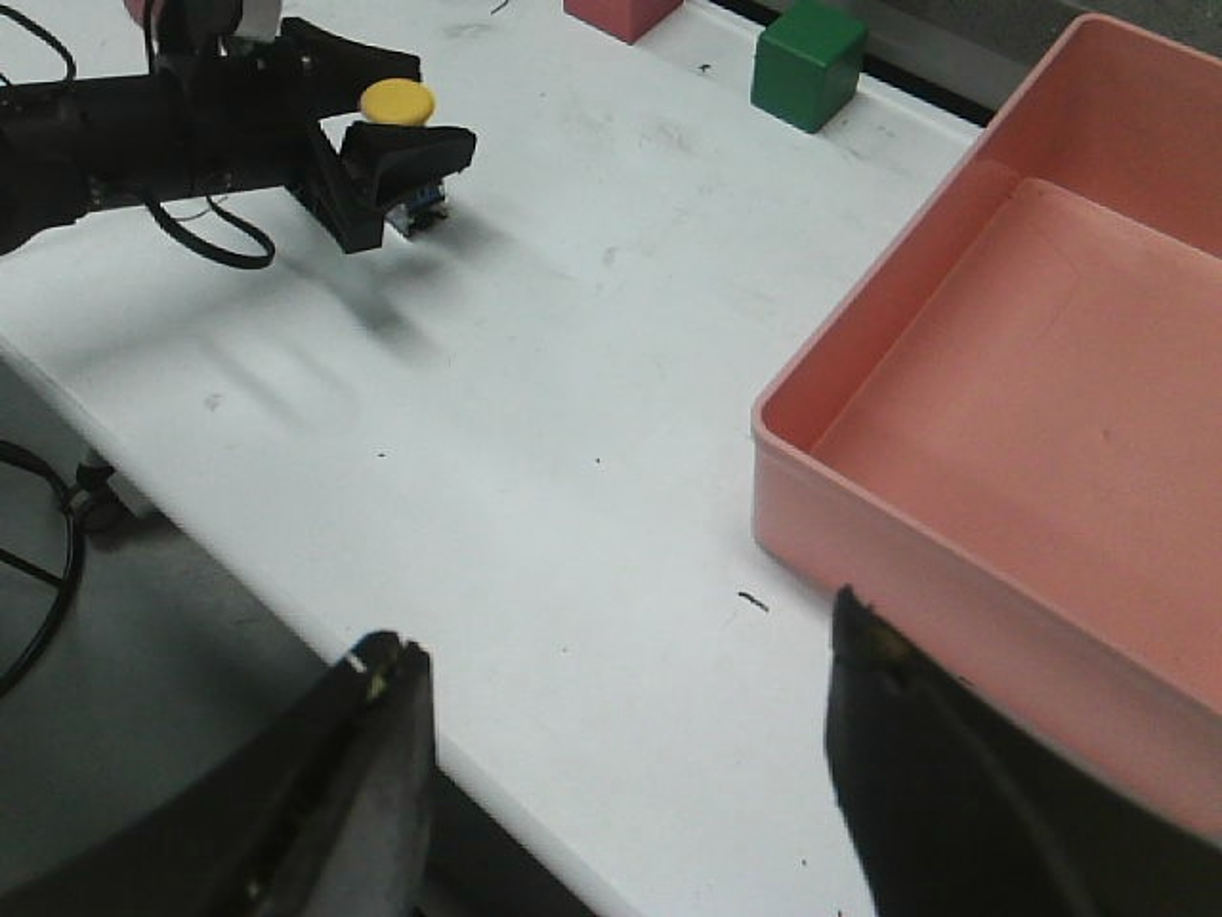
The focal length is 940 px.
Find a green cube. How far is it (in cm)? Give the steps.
Position in the image: (808, 56)
Edges: (756, 44), (856, 83)
Apparent span = sqrt((856 - 756)**2 + (83 - 44)**2) = 107 px
Real span ~ 6.7 cm
Depth = focal length * real span / apparent span = 940 * 6.7 / 107 = 58.9 cm
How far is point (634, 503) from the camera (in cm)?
44.8
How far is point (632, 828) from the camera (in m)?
0.372
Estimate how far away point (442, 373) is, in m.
0.489
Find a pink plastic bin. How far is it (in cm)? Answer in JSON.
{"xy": [990, 440], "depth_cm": 45.8}
